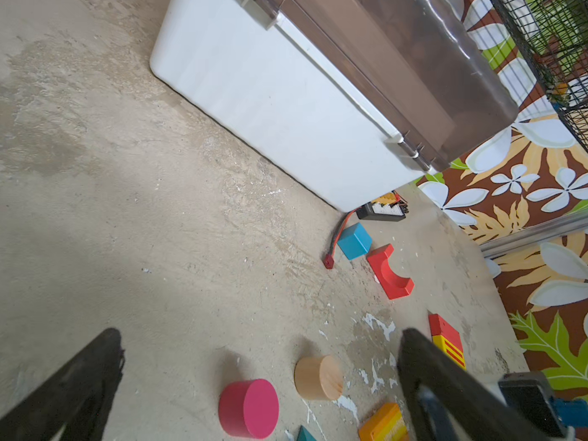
Cutting a taut straight cable from the camera to each object, which object, the red block @ (397, 286) or the pink cylinder @ (249, 401), gets the shorter cable?
Answer:
The pink cylinder.
Which of the red block @ (397, 286) or the pink cylinder @ (249, 401) would a ball rolled straight from the camera at constant speed take longer to hit, if aimed at each in turn?
Answer:
The red block.
If you subtract the horizontal image position of the pink cylinder @ (249, 401) from that of the teal block @ (356, 239), measured from the left edge, is the result positive?
Answer:
Yes.
If the camera pans right, does the red block @ (397, 286) leave the frame later or earlier than whatever is at the centre right now?
Answer:
Later.
Rotate the picture 270 degrees clockwise. Does the pink cylinder @ (249, 401) end up above or below the teal block @ (356, 239)?
Answer:
Below.
